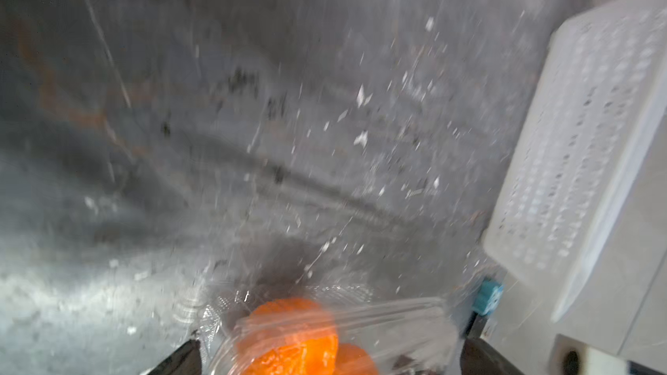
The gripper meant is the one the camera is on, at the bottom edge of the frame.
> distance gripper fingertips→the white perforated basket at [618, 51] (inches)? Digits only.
14.7
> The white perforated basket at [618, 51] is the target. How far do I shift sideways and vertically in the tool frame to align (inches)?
10.9 right; 3.9 up
